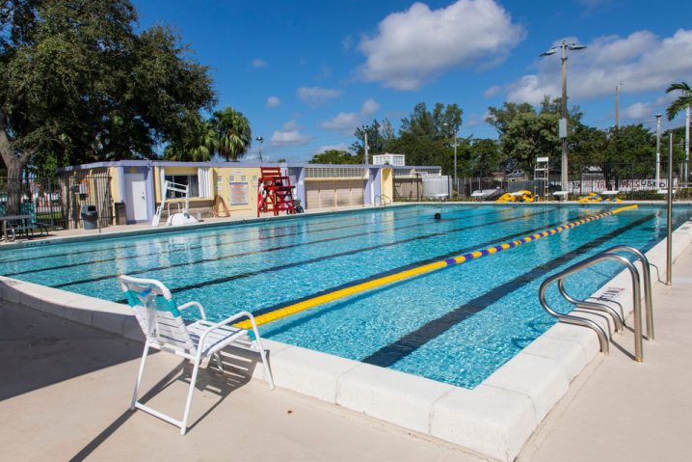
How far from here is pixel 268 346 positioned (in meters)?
3.70

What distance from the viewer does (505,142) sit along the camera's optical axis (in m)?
45.8

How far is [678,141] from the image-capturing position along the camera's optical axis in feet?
139

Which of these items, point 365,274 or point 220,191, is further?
point 220,191

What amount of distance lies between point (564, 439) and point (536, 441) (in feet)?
0.47

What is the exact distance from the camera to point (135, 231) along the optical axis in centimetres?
1549

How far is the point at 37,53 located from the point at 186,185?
22.2ft

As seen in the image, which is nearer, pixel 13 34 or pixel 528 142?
pixel 13 34

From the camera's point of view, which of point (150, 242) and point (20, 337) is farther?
point (150, 242)

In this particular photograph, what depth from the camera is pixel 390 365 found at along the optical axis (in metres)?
4.45

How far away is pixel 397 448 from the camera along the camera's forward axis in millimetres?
2510

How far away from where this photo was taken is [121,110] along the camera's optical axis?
885 inches

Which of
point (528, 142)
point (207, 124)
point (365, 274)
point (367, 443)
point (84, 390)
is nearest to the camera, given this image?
point (367, 443)

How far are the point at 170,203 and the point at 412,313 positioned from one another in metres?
16.0

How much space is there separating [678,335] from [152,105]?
2281cm

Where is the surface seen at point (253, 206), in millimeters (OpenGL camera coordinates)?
(-4545, 1191, -23216)

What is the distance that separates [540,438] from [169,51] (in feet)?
80.7

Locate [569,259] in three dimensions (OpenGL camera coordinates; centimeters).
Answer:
(439, -57, -935)

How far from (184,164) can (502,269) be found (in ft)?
50.7

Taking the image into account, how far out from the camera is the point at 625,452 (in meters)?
2.36

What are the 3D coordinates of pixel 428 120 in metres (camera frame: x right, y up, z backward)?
(13.92, 18.75, -79.82)

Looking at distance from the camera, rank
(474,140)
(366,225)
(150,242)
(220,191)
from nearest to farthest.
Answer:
1. (150,242)
2. (366,225)
3. (220,191)
4. (474,140)

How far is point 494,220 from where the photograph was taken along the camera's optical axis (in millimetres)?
18022
